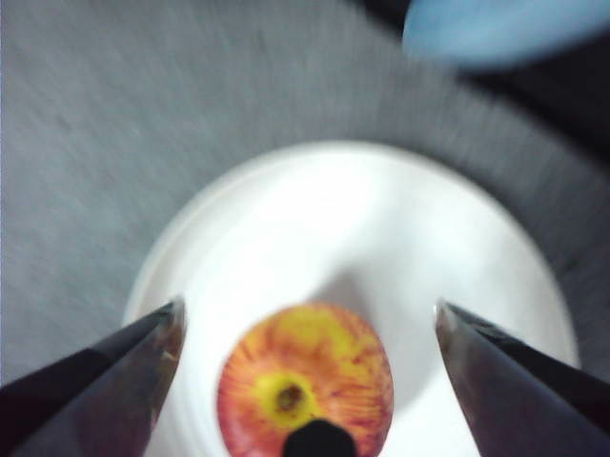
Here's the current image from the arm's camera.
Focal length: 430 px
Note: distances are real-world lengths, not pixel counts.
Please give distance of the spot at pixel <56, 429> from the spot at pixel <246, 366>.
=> 8.5 centimetres
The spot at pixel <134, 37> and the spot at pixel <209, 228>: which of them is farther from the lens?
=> the spot at pixel <134, 37>
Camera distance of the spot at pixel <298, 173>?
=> 20.4 centimetres
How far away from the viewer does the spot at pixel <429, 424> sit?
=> 20.4 centimetres
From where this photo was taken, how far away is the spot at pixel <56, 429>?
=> 7.4 centimetres
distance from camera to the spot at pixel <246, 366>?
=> 15.5 centimetres
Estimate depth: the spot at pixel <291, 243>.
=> 21.7 centimetres
